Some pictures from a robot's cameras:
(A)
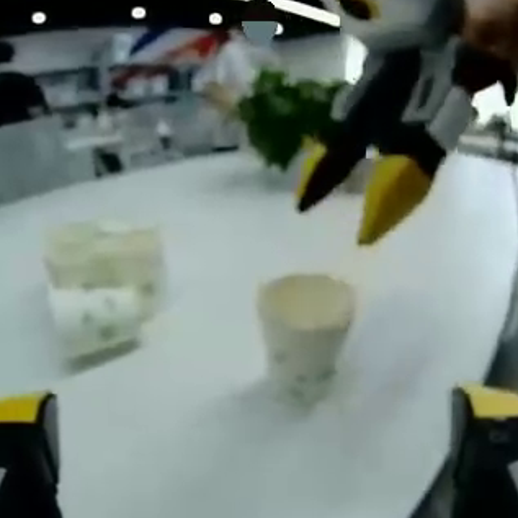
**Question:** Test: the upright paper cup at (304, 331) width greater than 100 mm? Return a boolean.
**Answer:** false

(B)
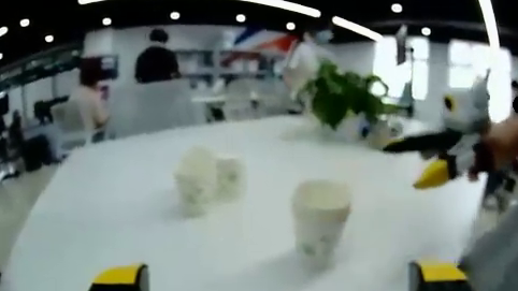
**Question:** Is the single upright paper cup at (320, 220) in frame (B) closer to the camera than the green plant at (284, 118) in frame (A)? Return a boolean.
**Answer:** true

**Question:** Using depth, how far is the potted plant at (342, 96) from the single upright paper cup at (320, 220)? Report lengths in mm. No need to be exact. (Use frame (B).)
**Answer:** 634 mm

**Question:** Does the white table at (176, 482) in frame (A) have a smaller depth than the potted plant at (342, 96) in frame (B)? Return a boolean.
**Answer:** true

